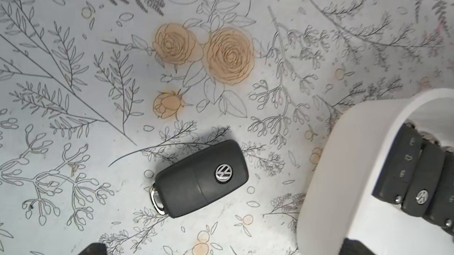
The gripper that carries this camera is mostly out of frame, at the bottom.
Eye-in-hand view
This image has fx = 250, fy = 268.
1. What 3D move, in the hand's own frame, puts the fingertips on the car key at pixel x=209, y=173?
Shift 0.7 cm left, 2.4 cm down and 7.1 cm forward.
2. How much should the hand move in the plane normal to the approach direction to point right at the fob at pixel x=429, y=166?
Aligning the claw with the fob at pixel x=429, y=166 in the gripper's own frame takes 18.4 cm right and 5.0 cm down.
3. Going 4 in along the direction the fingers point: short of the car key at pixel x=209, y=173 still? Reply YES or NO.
NO
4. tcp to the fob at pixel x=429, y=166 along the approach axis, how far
Approx. 11.1 cm.
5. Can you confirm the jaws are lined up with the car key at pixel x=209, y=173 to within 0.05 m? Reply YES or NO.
YES
